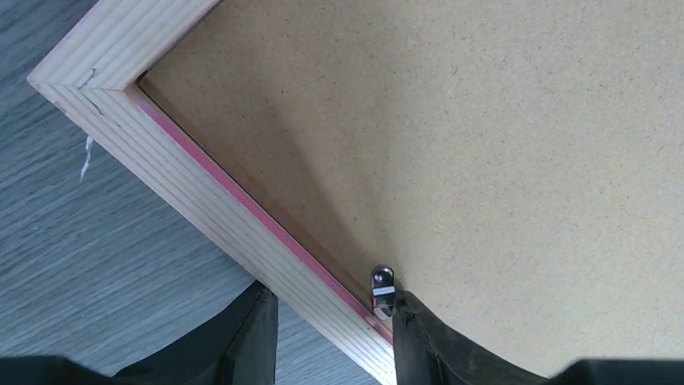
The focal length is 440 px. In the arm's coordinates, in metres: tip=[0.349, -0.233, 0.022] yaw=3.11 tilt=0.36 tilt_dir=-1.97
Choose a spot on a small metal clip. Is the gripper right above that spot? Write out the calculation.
Small metal clip: pixel (382, 273)
Where the gripper would land: (337, 286)
Gap right in the image ≈ 0.016 m
Gap up in the image ≈ 0.002 m
Image right, in the arm's axes = (cos(yaw), sin(yaw)) = (cos(3.11), sin(3.11)) = (-1.000, 0.032)
Image up, in the arm's axes = (-sin(yaw), cos(yaw)) = (-0.032, -1.000)
Move = gap right * image right + gap up * image up = 0.016 * (-1.000, 0.032) + 0.002 * (-0.032, -1.000) = (-0.016, -0.001) m
Target = tip + move = (0.349, -0.233) + (-0.016, -0.001) = (0.333, -0.234) m
Distance to move = sqrt((-0.016)^2 + (-0.001)^2) = 0.016 m
Lined up (within 0.02 m)? 0.016 < 0.02, so yes
